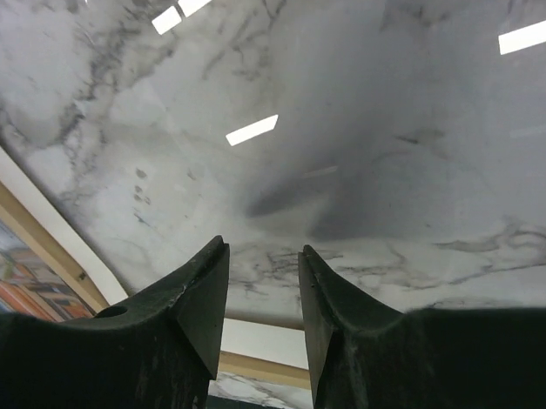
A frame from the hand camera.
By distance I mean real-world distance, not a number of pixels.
The distance from the spot at (x=92, y=289) to the spot at (x=449, y=88) is 27 cm.
The picture puts the spot at (x=182, y=234) at a depth of 19 cm.
From where the picture was taken, the spot at (x=50, y=156) is about 18 cm away.
The distance between the lens and the spot at (x=449, y=88) is 10 cm.
From the lens, the spot at (x=92, y=289) is about 26 cm away.
From the viewpoint of this photo, the spot at (x=508, y=272) is 13 cm away.
Between the spot at (x=358, y=217) and the spot at (x=122, y=32), the more distant from the lens is the spot at (x=358, y=217).
